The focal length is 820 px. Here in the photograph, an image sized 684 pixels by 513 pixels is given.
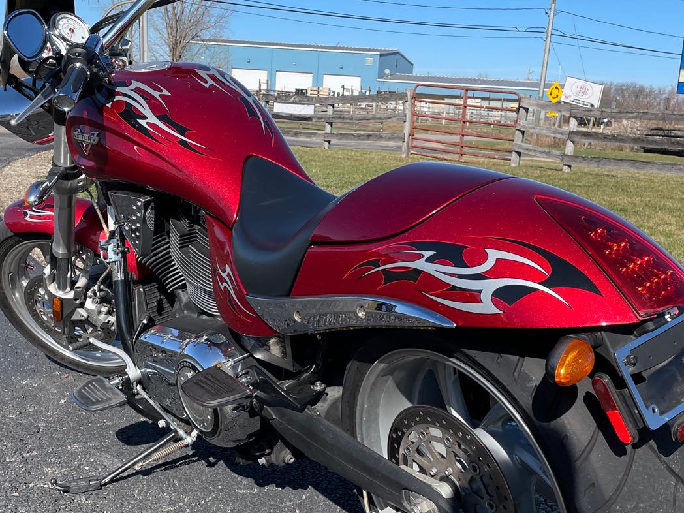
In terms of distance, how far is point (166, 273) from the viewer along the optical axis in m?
3.27

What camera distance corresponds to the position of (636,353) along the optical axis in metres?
1.85

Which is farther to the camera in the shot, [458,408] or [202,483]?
[202,483]

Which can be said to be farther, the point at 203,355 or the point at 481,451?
the point at 203,355

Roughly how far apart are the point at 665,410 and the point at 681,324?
235mm

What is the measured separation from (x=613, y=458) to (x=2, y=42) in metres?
2.62

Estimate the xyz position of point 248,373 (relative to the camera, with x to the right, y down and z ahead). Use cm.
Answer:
(-30, 37, 261)

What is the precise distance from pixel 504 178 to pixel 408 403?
76 cm

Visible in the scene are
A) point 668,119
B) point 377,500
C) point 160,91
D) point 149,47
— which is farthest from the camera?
point 149,47

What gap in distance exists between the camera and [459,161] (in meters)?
19.4

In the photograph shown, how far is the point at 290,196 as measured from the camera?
2.77m

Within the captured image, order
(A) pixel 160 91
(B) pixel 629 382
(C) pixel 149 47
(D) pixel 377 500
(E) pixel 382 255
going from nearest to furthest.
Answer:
1. (B) pixel 629 382
2. (E) pixel 382 255
3. (D) pixel 377 500
4. (A) pixel 160 91
5. (C) pixel 149 47

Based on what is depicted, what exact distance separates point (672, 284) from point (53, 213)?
2.83m

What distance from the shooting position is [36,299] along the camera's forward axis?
13.4 feet

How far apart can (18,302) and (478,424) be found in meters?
2.75

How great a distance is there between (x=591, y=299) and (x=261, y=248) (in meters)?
1.08

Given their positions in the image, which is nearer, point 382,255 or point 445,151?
point 382,255

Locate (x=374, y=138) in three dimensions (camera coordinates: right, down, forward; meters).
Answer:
(0.85, -3.02, 21.26)

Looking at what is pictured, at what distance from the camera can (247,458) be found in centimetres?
282

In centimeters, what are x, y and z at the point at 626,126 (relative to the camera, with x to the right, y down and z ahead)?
(1406, -640, 4094)

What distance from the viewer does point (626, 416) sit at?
6.05 feet

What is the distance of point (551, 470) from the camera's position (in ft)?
6.27

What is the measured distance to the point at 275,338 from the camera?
261 cm
